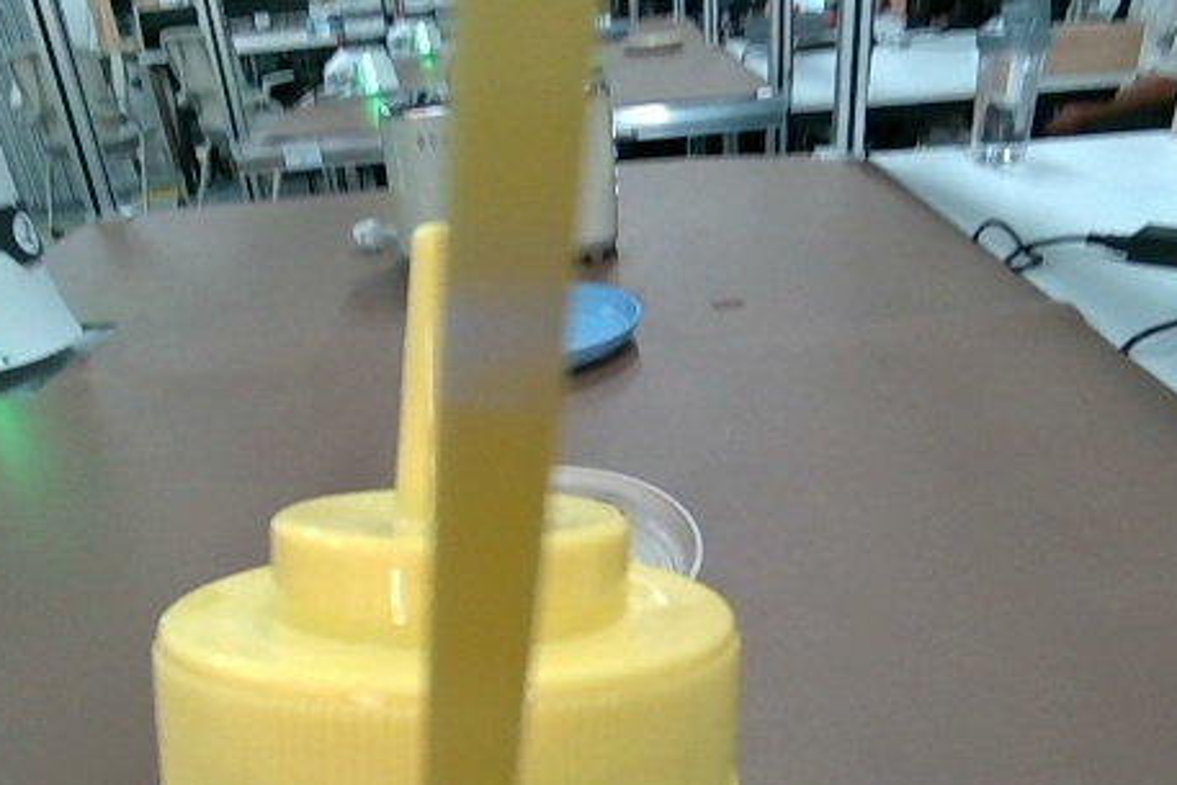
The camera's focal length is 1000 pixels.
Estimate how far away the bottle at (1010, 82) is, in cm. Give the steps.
Actual span ~ 8.2 cm
Edge pixels: (977, 80), (1039, 84)
Span in the image = sqrt((1039 - 977)**2 + (84 - 80)**2) = 62 px
Depth = focal length * actual span / span in the image = 1000 * 8.2 / 62 = 132.3 cm
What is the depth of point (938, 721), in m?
0.44
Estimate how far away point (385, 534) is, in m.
0.09
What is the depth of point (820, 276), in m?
1.00
